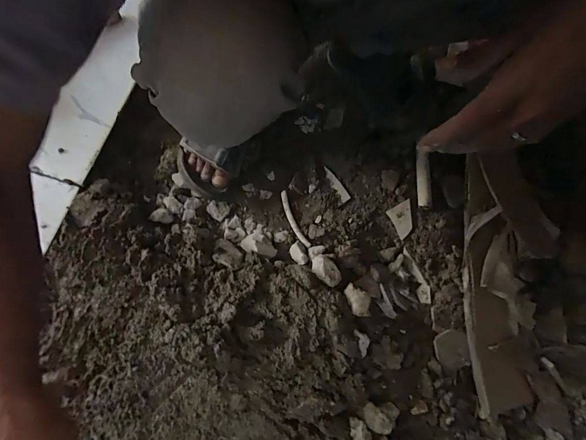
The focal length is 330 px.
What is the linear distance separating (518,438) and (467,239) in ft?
1.088

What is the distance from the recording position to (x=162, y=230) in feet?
1.770

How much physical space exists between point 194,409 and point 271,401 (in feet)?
0.351

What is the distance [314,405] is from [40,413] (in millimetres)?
317

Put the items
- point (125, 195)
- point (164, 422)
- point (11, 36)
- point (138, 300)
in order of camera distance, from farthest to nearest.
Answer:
point (125, 195) > point (138, 300) > point (164, 422) > point (11, 36)

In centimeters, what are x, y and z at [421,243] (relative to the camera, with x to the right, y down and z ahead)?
(22.4, 4.1, 57.0)

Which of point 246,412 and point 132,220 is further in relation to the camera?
point 132,220

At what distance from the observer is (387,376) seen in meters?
0.524

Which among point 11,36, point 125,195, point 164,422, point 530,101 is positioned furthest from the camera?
point 125,195

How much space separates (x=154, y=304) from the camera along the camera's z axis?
0.498 m

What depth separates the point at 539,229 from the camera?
59.5 cm

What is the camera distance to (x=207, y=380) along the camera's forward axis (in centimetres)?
46.8

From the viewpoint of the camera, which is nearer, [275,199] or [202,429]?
[202,429]

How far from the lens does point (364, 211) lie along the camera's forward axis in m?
0.576

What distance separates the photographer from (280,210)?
588 millimetres

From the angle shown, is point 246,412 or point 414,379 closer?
point 246,412

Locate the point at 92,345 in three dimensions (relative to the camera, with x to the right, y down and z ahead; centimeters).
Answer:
(-29.1, 18.2, 47.6)

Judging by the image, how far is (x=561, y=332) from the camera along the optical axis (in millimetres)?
599

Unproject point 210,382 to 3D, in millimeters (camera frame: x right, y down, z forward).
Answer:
(-117, 230, 465)

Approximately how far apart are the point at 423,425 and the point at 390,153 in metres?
0.444

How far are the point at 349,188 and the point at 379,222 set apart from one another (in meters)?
0.080

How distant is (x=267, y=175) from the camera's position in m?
0.608

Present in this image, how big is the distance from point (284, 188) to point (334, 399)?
0.347 meters
